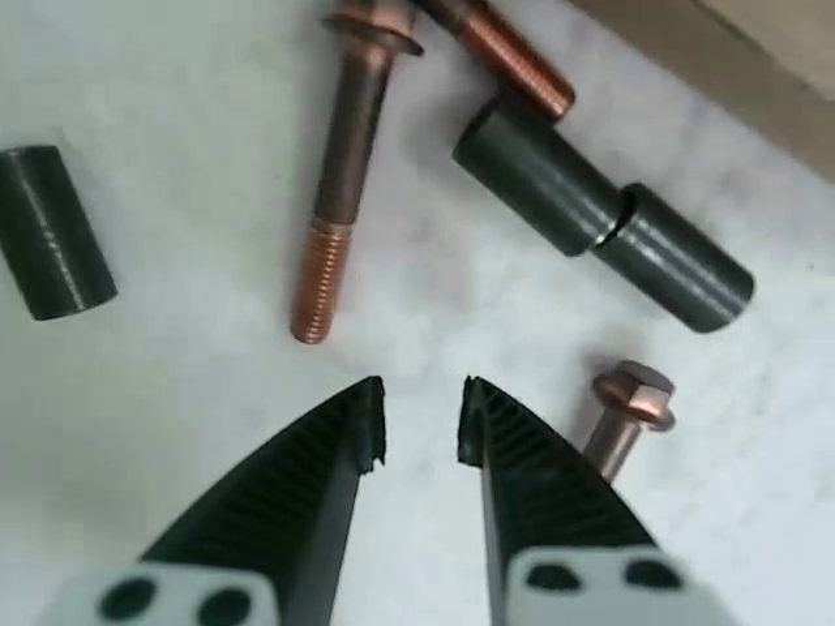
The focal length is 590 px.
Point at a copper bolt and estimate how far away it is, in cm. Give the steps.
Location: (633, 391)
Endpoints: (590, 440), (663, 377)
Span in the image = sqrt((663 - 590)^2 + (440 - 377)^2) = 96 px
Actual span: about 2.4 cm
Distance from the camera = focal length * actual span / span in the image = 590 * 2.4 / 96 = 14.8 cm
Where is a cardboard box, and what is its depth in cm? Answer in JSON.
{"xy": [758, 55], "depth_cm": 11.6}
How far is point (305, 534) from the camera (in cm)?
8.7
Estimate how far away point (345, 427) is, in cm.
11.3
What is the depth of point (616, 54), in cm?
12.4
